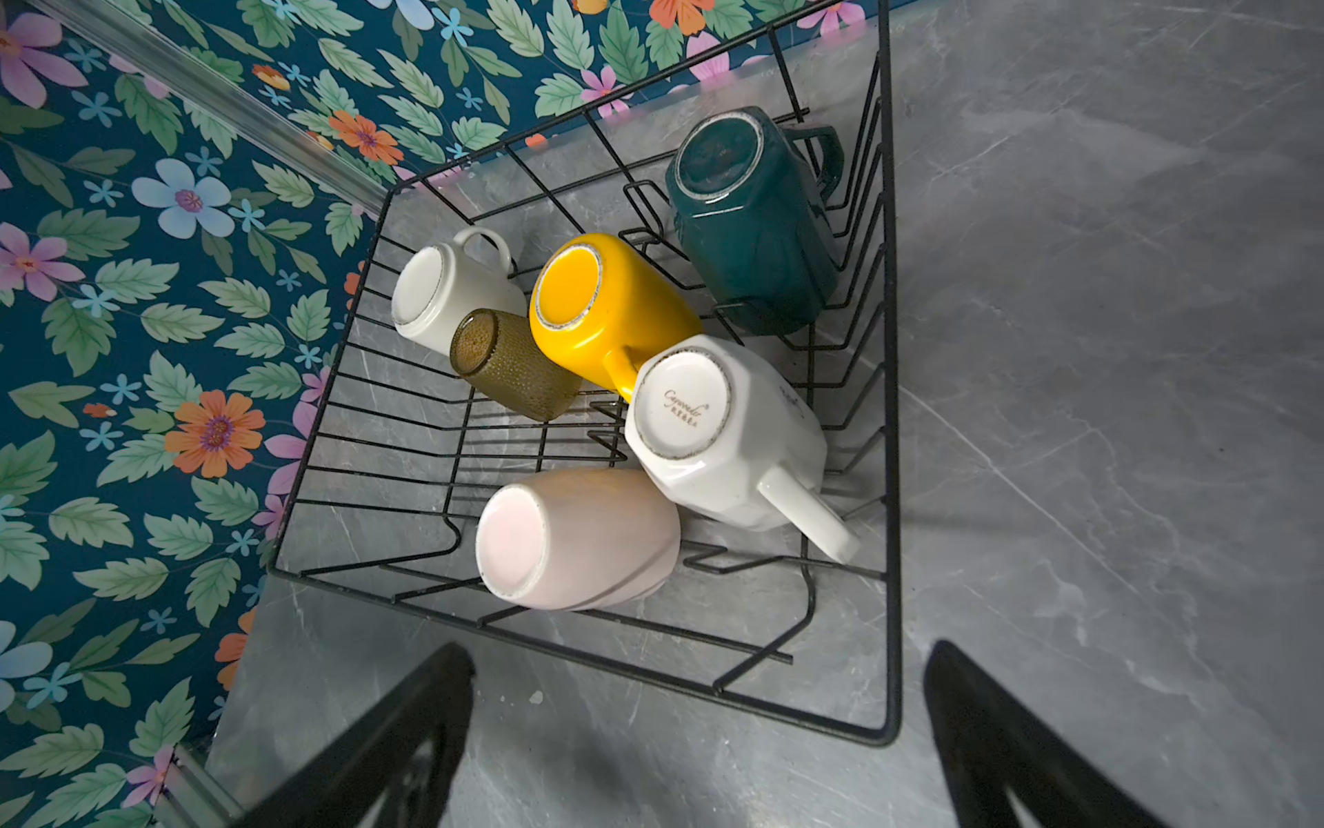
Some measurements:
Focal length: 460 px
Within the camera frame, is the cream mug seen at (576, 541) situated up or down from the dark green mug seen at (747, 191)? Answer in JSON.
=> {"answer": "down"}
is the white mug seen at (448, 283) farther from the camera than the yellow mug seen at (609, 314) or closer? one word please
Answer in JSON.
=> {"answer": "farther"}
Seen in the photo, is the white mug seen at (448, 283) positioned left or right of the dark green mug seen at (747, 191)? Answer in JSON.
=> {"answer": "left"}
